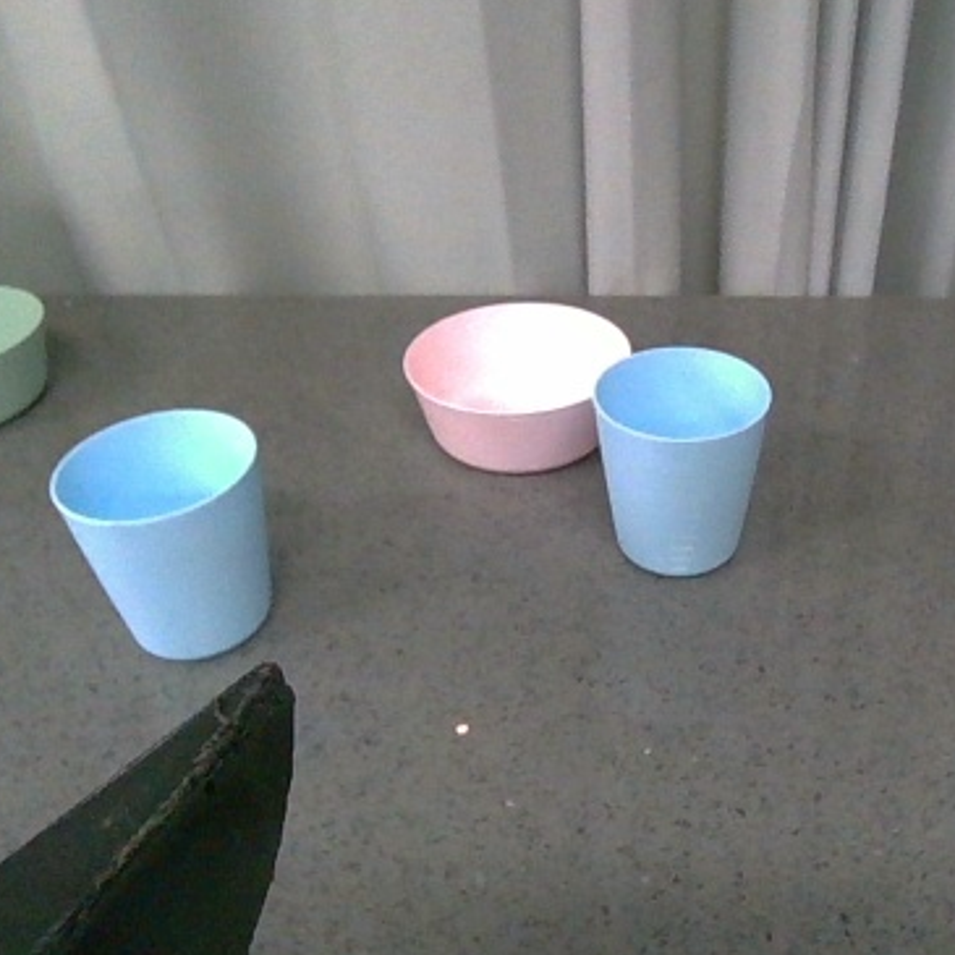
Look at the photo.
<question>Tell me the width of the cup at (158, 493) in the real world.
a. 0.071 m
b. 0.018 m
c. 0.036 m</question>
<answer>a</answer>
